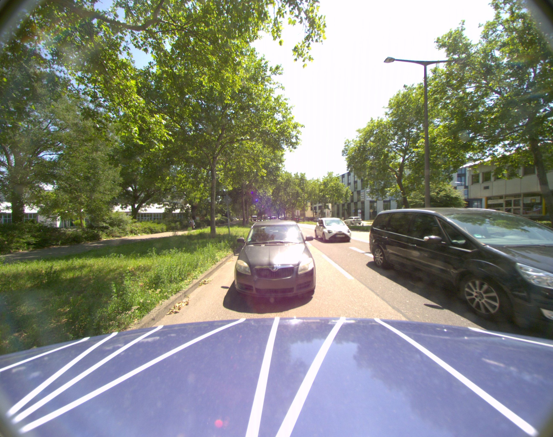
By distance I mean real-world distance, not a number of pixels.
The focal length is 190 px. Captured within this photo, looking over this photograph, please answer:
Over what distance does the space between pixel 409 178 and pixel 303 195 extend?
1165 inches

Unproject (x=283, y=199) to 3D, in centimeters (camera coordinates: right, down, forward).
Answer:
(210, -715, 6485)

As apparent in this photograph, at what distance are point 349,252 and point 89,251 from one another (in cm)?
1296

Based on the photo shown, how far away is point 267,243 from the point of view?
5456mm

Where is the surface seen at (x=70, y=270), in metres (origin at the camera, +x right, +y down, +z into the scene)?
(-6.08, 1.46, 5.70)

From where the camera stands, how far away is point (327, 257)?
26.4ft

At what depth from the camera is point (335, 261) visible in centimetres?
730

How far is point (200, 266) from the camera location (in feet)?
18.2

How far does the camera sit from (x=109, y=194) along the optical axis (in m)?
14.0

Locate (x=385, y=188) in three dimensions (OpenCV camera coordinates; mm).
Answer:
(17735, -5247, 31904)

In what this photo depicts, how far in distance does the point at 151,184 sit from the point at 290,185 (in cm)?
4059

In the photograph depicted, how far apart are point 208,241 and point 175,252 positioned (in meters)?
4.31

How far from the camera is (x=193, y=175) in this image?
54.6 ft

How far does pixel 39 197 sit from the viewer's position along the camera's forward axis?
12.0 m

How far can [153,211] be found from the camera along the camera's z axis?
2139 inches

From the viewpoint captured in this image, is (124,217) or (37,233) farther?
(124,217)

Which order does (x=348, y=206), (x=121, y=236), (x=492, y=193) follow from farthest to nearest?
(x=348, y=206), (x=492, y=193), (x=121, y=236)

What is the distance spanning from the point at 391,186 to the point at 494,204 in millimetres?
12945

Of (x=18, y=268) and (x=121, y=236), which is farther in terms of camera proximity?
(x=121, y=236)

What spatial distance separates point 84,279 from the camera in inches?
198

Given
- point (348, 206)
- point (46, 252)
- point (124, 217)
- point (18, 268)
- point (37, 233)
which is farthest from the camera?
point (348, 206)

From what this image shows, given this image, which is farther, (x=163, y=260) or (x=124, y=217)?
(x=124, y=217)

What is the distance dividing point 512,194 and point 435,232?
31.4 meters
